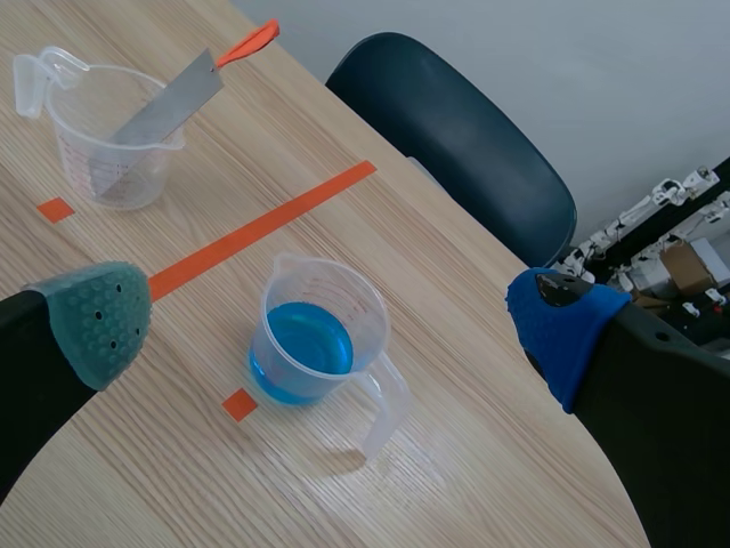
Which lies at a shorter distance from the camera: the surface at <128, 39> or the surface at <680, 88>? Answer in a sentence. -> Comparing how far the surface at <128, 39> and the surface at <680, 88> are from the camera, the nearer is the surface at <128, 39>.
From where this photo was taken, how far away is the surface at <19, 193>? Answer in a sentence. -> From the viewpoint of this photo, the surface at <19, 193> is 0.352 m away.
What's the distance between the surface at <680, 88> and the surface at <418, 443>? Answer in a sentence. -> In the real scene, the surface at <680, 88> and the surface at <418, 443> are separated by 1.425 m, point to point.
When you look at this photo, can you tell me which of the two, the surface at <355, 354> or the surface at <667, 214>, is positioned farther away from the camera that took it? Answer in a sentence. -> Between the surface at <355, 354> and the surface at <667, 214>, the more distant from the lens is the surface at <667, 214>.
